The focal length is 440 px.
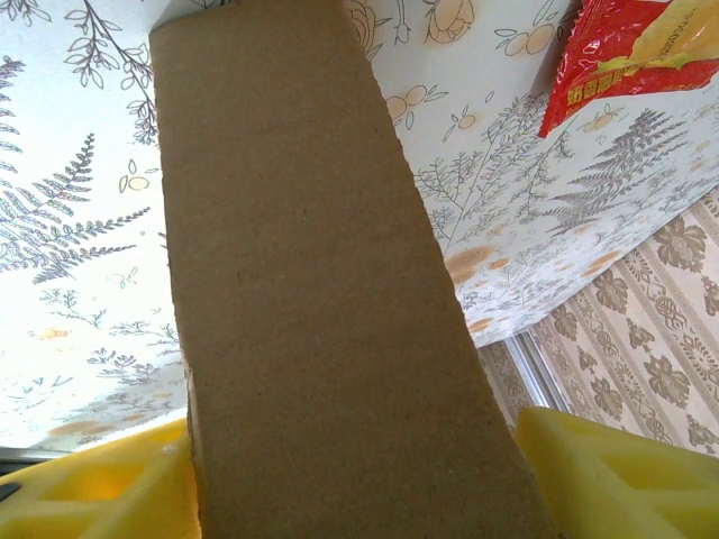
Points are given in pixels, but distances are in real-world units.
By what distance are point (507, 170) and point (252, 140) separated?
19.2cm

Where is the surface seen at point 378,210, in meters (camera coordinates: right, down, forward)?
(0.003, -0.012, 0.086)

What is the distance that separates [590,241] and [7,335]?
1.561ft

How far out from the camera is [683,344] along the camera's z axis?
52.6cm

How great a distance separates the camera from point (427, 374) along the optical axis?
7.4 cm

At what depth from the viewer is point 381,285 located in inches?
3.16

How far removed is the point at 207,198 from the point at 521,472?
76 mm

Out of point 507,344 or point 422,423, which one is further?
point 507,344

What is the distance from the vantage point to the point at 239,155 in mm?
93

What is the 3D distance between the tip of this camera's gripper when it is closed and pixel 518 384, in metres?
0.850

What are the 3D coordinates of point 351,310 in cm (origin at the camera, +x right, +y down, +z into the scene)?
(-0.2, 0.7, 7.8)

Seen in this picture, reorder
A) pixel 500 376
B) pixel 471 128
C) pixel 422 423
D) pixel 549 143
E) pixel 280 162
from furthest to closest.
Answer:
pixel 500 376 > pixel 549 143 > pixel 471 128 > pixel 280 162 > pixel 422 423

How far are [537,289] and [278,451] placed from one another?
53.9 centimetres

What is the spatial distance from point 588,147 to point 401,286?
0.232 metres

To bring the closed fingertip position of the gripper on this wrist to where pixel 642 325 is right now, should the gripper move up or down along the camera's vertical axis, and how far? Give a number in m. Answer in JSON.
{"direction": "down", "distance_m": 0.039}

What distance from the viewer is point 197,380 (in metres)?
0.074

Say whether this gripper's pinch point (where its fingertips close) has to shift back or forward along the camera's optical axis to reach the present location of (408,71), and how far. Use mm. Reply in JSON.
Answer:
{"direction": "forward", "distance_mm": 66}

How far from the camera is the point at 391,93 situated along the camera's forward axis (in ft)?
0.546

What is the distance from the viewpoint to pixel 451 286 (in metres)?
0.081

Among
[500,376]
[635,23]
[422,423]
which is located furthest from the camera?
[500,376]

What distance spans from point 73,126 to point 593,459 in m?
0.159

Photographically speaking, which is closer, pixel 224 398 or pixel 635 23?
pixel 224 398

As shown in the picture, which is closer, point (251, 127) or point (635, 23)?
point (251, 127)

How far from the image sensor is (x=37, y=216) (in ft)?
0.529

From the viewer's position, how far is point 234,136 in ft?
0.311

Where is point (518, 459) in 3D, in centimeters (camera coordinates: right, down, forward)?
(2.4, 3.0, 6.9)

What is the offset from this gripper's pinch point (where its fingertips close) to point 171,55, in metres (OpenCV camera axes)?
(-0.049, -0.087, 0.013)
